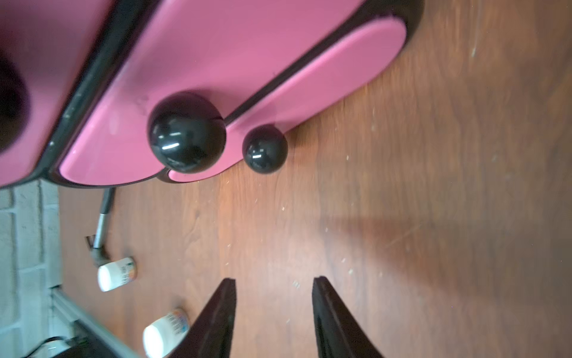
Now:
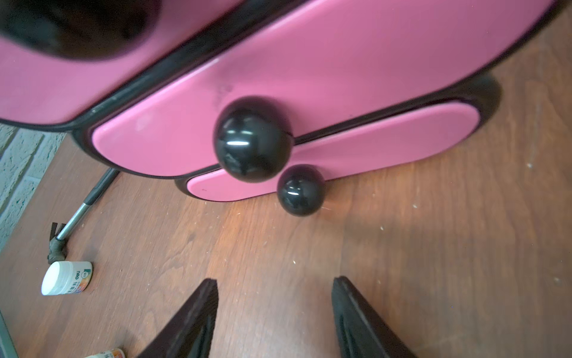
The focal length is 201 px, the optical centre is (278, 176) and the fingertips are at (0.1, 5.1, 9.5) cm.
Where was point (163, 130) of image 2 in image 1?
[111, 149]
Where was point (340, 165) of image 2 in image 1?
[293, 114]
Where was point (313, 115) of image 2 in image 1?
[239, 86]
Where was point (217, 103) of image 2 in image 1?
[143, 112]
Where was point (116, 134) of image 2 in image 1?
[78, 164]
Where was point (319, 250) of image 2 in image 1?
[300, 192]
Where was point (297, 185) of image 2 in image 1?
[258, 148]
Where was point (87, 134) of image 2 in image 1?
[56, 173]
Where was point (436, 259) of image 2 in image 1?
[395, 171]
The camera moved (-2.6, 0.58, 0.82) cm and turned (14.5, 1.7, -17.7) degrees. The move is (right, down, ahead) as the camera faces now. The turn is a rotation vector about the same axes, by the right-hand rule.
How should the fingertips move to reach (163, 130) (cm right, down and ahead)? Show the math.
Same point in image 1: (111, 149)
Lens distortion: small
Without the rotation = (111, 149) rotated by (-14.5, -1.7, 17.7) degrees = (115, 149)
Parallax in x = 115 − 163 = -48 px
Pixels from centre = 115 − 278 = -163 px
Depth = (focal length × move right − pixels from centre × move ahead) ÷ parallax = (201 × (-2.6) − (-163) × 0.82) ÷ (-48) = (-522.6 − (-133.66)) ÷ (-48) = -388.94 ÷ (-48) = 8.1 cm
Right of the camera ≈ -4.7 cm
Down from the camera ≈ -1.7 cm
From the fingertips = (right, down, depth) − fingertips = (-4.7, -1.7, 8.1) − (0.1, 5.1, 9.5) = (-4.8, -6.8, -1.4) cm
Between the fingers? no
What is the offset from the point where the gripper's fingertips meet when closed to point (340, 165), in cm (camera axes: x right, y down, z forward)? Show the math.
Same point in image 1: (293, 114)
Lens distortion: small
Without the rotation = (293, 114) rotated by (-14.5, -1.7, 17.7) degrees = (296, 172)
Parallax in x = 296 − 340 = -44 px
Pixels from centre = 296 − 278 = 18 px
Depth = (focal length × move right − pixels from centre × move ahead) ÷ parallax = (201 × (-2.6) − 18 × 0.82) ÷ (-44) = (-522.6 − 14.76) ÷ (-44) = -537.36 ÷ (-44) = 12.2 cm
Right of the camera = (x − centre x) × depth ÷ focal length = (340 − 278) × 12.2 ÷ 201 = 3.8 cm
Down from the camera = (y − centre y) × depth ÷ focal length = (165 − 176) × 12.2 ÷ 201 = -0.7 cm
From the fingertips = (right, down, depth) − fingertips = (3.8, -0.7, 12.2) − (0.1, 5.1, 9.5) = (3.7, -5.8, 2.7) cm
Between the fingers? no
